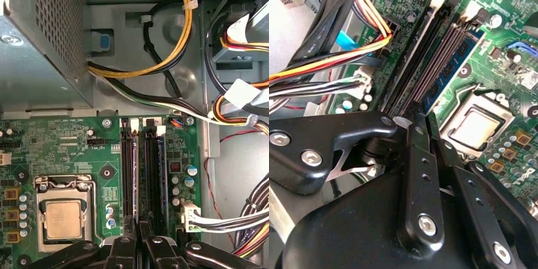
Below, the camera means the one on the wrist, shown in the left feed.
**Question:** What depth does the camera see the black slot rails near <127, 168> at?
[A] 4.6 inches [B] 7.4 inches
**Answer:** B

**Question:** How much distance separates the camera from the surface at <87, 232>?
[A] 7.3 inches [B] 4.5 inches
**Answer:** A

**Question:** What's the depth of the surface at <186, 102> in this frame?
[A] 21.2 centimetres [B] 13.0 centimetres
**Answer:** A

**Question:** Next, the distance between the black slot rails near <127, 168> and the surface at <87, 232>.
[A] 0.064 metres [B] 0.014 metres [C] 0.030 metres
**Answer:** A

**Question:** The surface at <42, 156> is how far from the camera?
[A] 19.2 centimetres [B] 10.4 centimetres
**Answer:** A

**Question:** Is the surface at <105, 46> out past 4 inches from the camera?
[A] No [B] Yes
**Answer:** B

